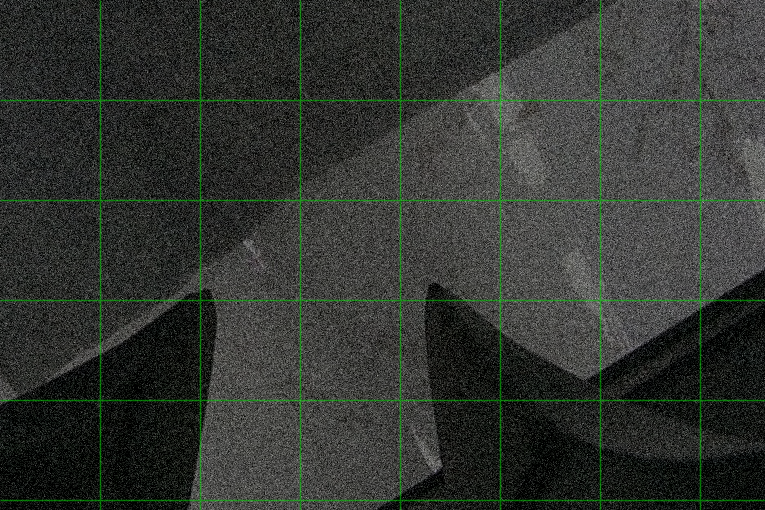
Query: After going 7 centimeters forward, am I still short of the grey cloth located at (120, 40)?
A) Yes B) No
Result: A) Yes
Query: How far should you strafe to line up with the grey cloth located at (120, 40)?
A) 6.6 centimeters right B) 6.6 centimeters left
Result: B) 6.6 centimeters left
